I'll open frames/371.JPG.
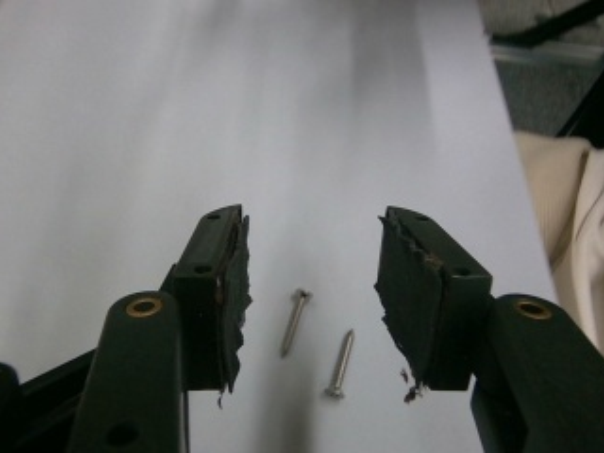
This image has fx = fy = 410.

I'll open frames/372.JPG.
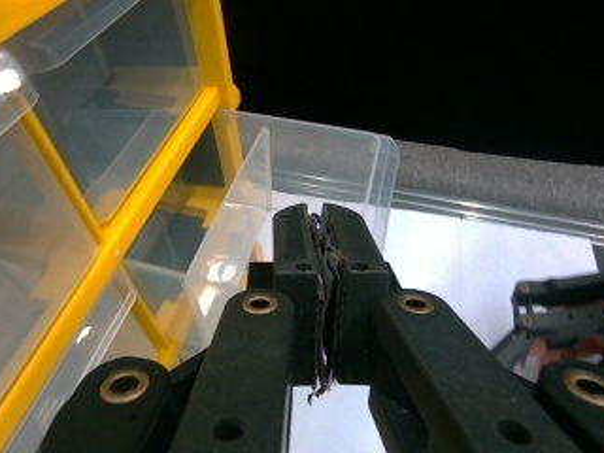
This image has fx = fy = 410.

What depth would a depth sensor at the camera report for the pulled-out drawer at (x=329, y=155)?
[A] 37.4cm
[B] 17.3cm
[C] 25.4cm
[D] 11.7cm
C
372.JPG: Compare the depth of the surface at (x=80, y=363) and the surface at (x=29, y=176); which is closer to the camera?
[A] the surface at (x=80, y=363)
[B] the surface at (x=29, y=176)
B
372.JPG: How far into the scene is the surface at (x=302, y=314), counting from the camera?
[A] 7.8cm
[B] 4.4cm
A
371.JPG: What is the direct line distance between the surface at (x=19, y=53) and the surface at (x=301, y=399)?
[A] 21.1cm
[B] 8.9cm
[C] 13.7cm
A
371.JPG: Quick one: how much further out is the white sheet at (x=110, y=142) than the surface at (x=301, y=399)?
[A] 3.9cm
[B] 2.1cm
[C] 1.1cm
A
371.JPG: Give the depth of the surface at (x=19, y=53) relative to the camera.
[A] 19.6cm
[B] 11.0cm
A
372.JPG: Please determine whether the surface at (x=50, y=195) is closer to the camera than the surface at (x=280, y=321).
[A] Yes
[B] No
B
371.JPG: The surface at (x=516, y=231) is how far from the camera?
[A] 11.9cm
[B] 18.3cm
B
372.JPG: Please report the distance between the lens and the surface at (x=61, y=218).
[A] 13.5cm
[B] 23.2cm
A
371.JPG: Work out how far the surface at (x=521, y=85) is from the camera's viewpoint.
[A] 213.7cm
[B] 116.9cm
B
